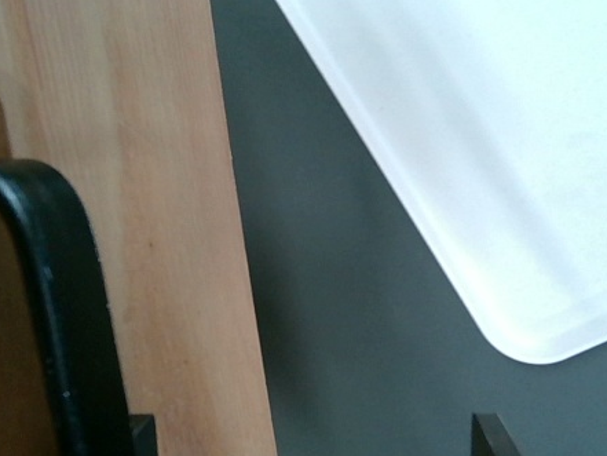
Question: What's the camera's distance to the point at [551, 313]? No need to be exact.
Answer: 12 inches

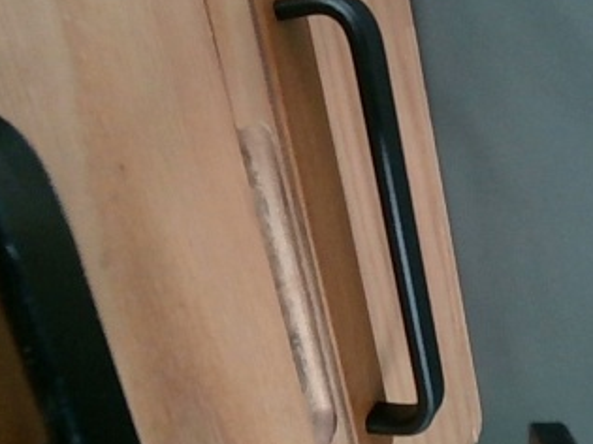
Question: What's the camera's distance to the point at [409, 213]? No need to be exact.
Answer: 10 inches

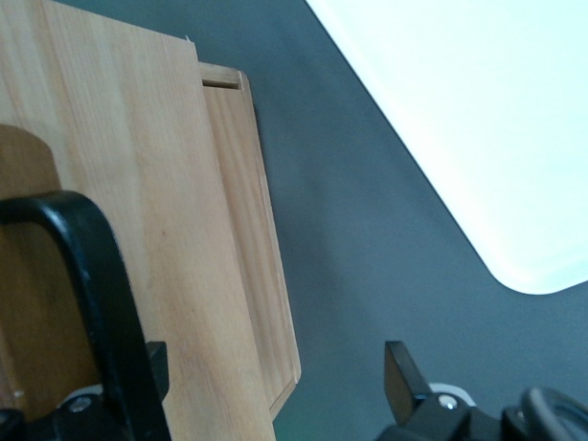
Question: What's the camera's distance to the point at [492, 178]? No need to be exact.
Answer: 11 inches

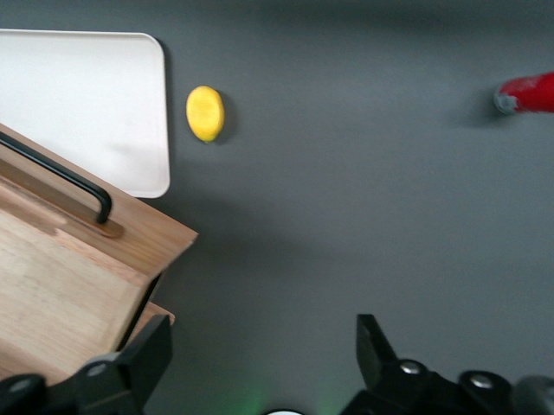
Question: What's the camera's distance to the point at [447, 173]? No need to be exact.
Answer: 22 inches

